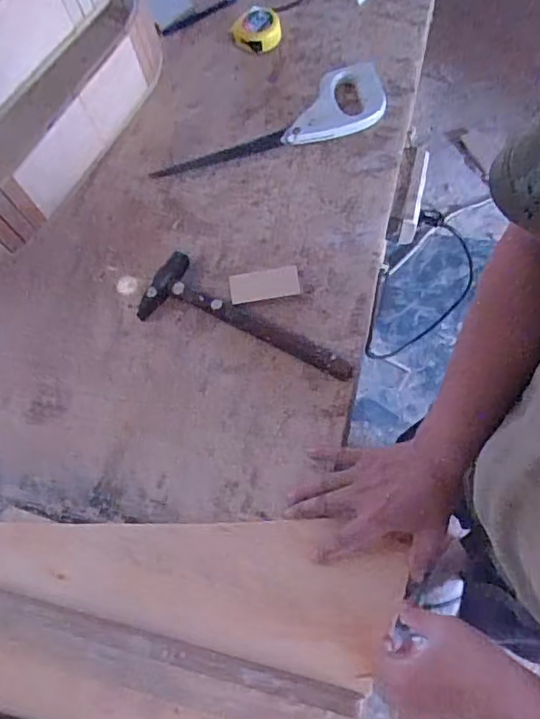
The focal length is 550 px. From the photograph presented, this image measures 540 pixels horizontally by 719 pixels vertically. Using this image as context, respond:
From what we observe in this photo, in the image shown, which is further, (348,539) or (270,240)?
(270,240)

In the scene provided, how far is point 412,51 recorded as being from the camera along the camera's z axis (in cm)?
82.4

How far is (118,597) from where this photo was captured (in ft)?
1.902

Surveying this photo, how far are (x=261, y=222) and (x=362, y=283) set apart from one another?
0.540ft

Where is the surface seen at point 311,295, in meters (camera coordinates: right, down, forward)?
(0.055, -0.080, 0.704)

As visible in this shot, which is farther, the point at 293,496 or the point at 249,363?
the point at 249,363

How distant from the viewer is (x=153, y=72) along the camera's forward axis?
806 mm

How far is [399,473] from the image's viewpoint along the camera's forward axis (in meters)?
0.531

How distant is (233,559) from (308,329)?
283mm

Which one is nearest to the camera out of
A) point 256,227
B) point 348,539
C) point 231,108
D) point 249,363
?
point 348,539

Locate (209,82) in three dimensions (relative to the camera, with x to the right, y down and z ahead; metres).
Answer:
(-0.087, -0.413, 0.847)

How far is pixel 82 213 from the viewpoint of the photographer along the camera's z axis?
79.0 centimetres

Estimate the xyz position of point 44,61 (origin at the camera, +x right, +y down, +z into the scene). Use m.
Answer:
(-0.298, -0.396, 0.767)

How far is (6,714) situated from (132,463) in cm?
26.6

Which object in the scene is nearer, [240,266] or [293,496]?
[293,496]

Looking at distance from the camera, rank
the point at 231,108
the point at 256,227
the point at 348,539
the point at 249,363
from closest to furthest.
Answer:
the point at 348,539 < the point at 249,363 < the point at 256,227 < the point at 231,108

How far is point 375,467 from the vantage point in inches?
21.54

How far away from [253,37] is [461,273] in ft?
2.958

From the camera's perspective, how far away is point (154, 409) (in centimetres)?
67.4

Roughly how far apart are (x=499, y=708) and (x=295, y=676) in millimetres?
203

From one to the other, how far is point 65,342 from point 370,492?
0.432 m

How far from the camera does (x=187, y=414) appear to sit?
0.670 m

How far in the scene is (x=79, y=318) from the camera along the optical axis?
73.1cm
